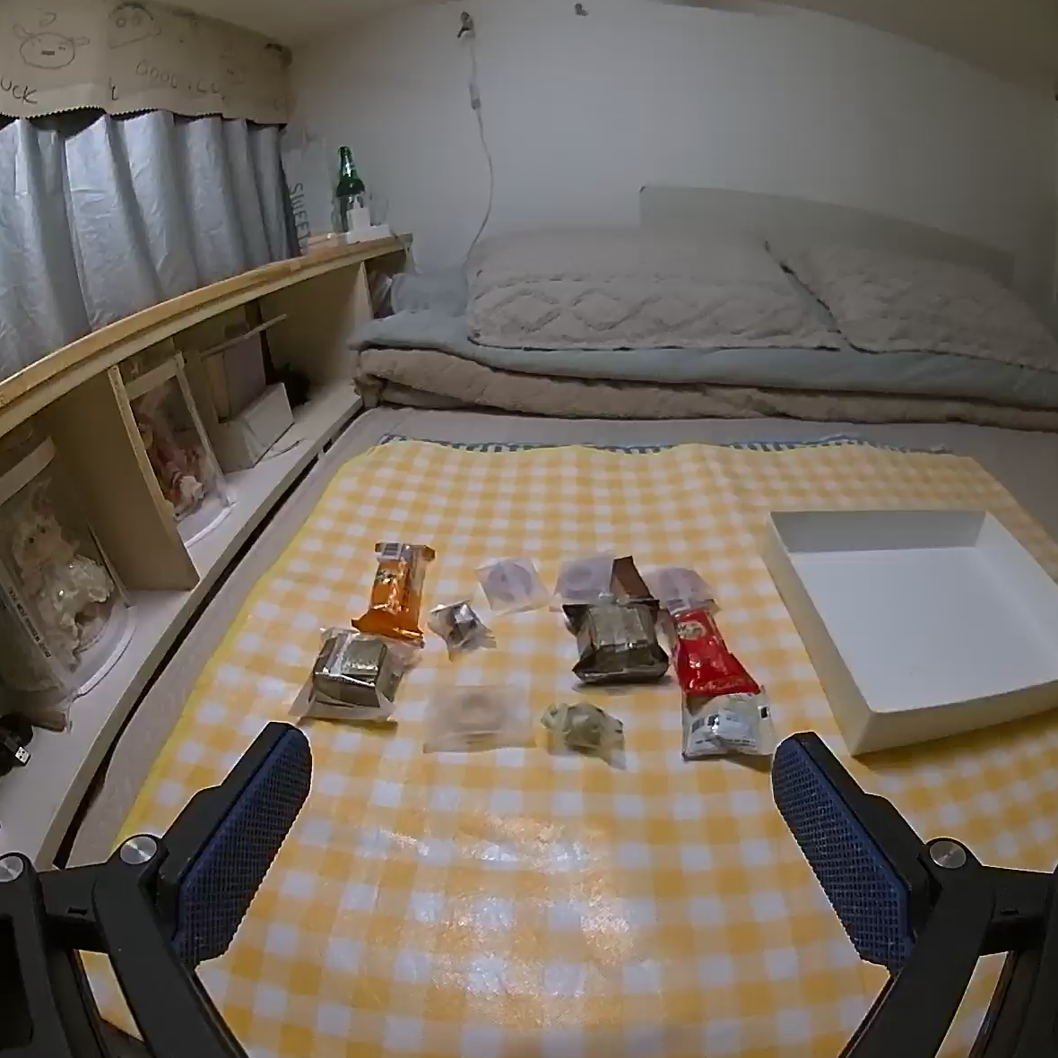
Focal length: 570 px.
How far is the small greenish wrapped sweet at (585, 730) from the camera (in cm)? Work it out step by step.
Actual size ≈ 5.3 cm
Opposite edges: (542, 720), (624, 740)
Size in the image = √((624 − 542)² + (740 − 720)²) = 84 px
Distance = focal length × actual size ÷ size in the image = 570 × 5.3 ÷ 84 = 36.0 cm
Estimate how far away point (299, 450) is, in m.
0.750
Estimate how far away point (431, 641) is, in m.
0.414
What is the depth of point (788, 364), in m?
0.872
